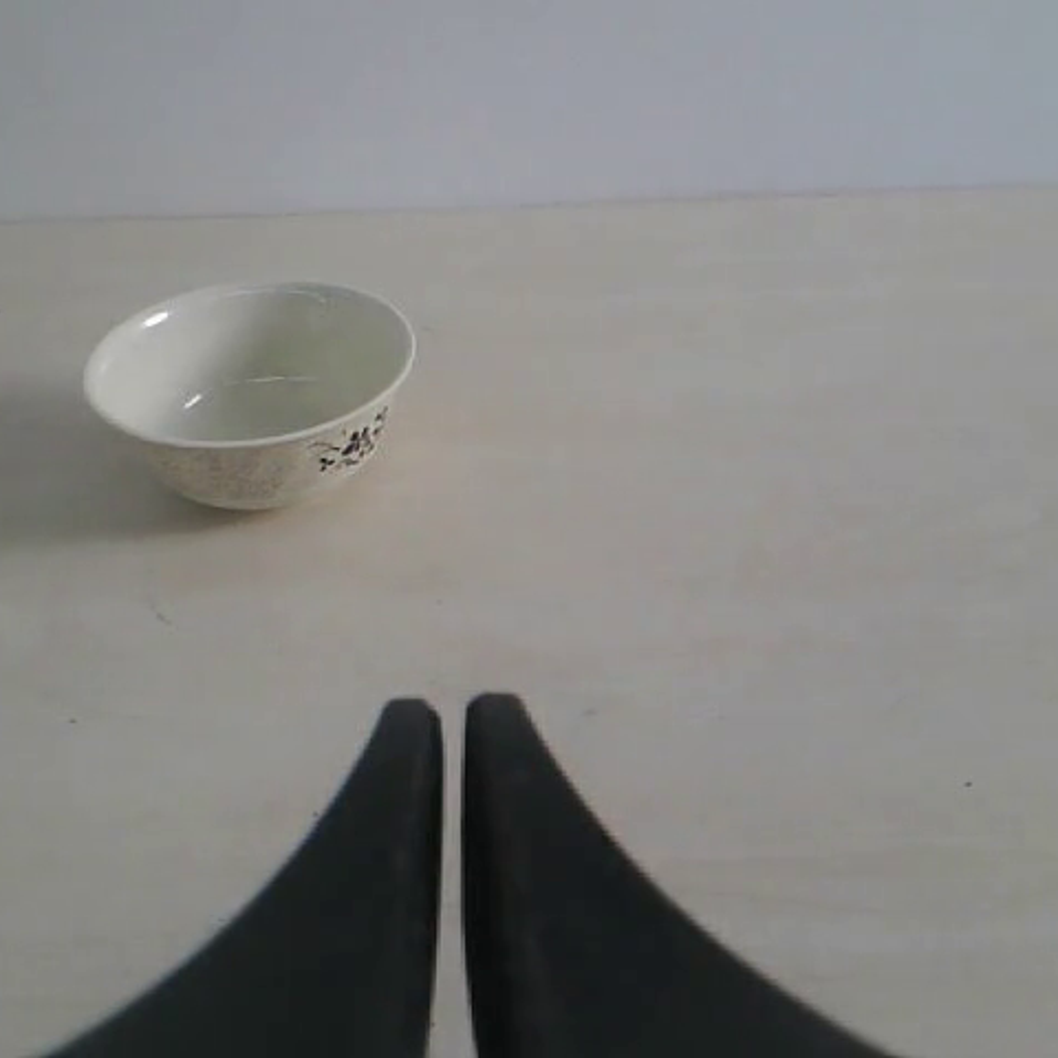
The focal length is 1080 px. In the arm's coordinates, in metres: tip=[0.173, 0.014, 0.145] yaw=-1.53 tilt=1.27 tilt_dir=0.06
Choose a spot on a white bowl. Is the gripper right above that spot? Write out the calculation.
White bowl: at (252, 391)
Spot straight below the gripper: below the picture
Error right in the picture: about -0.093 m
Error up in the picture: about 0.322 m
Picture right, in the arm's axes = (cos(yaw), sin(yaw)) = (cos(-1.53), sin(-1.53)) = (0.041, -0.999)
Picture up, in the arm's axes = (-sin(yaw), cos(yaw)) = (0.999, 0.041)
Move = error right * picture right + error up * picture up = -0.093 * (0.041, -0.999) + 0.322 * (0.999, 0.041) = (0.318, 0.106) m
Goal = tip + move = (0.173, 0.014) + (0.318, 0.106) = (0.491, 0.120) m
Distance to move = sqrt(0.318^2 + 0.106^2) = 0.335 m
Lined up (within 0.02 m)? 0.335 >= 0.02, so no
